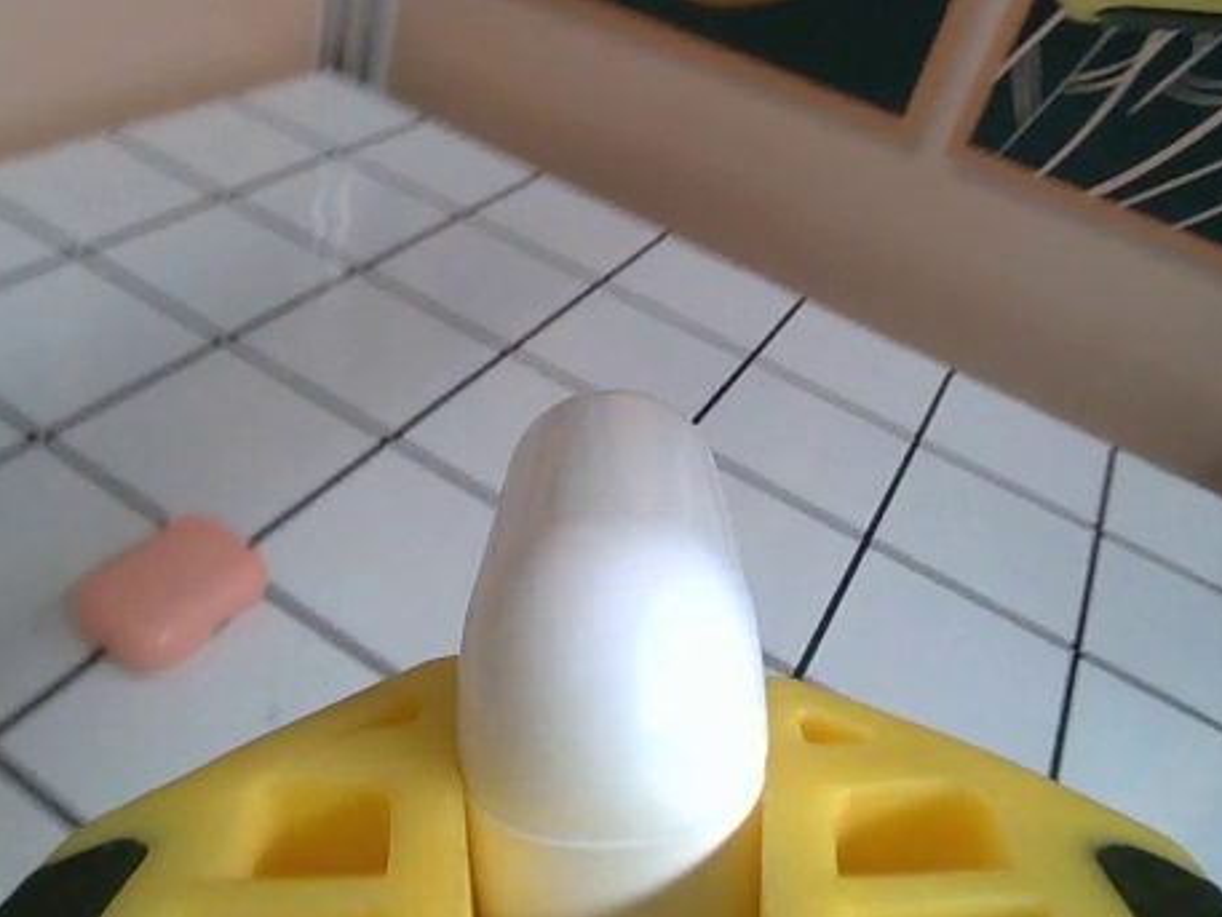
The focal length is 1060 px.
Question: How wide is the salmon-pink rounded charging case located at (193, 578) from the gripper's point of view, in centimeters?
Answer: 5.7 cm

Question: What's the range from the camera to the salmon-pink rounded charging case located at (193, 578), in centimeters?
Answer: 36.2 cm

